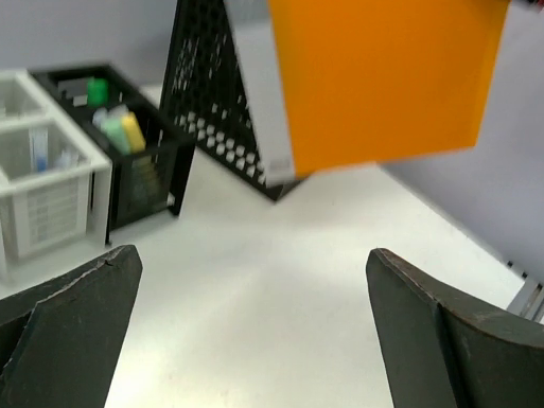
> Say which is more distant from the camera: point (276, 201) or point (460, 358).
point (276, 201)
> Say which is more distant from the camera: point (499, 392) or point (345, 67).
point (345, 67)
> Say which is more distant from the camera: point (463, 54) or point (243, 138).
point (243, 138)
> Tell me the distance from the viewpoint to point (443, 327). Answer in centimeters.
8.5
> If you measured straight from point (276, 201) to point (243, 138) with a ruler, what would you get? Answer in centimeters.
11.0
> How much is the distance from point (463, 54) to point (345, 67)? Answer in centimeters.
11.0
> How much is the distance from point (499, 392) to point (443, 327)? Answer in centimeters.
2.1
